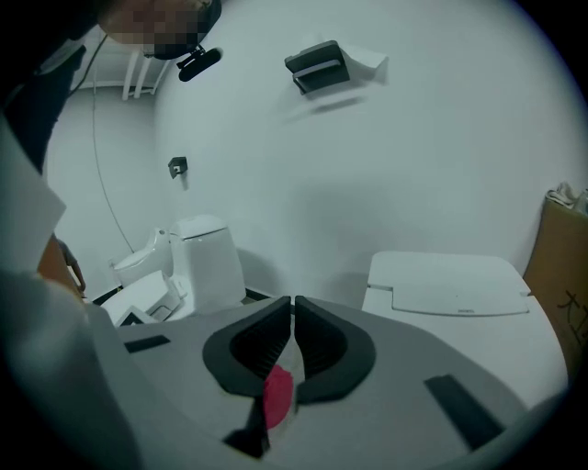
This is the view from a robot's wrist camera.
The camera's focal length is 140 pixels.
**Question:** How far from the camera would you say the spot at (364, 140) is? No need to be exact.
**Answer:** 13 in

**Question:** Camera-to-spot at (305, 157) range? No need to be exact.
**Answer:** 17 in

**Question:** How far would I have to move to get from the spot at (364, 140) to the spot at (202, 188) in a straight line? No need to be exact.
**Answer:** 36 in

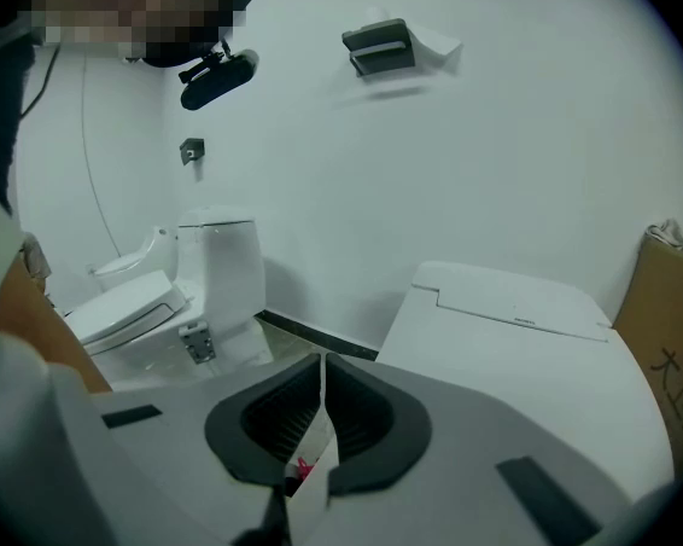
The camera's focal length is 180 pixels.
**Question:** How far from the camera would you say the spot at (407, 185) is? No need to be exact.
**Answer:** 17 in

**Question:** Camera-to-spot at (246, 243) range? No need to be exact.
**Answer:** 19 in

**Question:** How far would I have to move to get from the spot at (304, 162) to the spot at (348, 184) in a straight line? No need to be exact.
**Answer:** 7 in

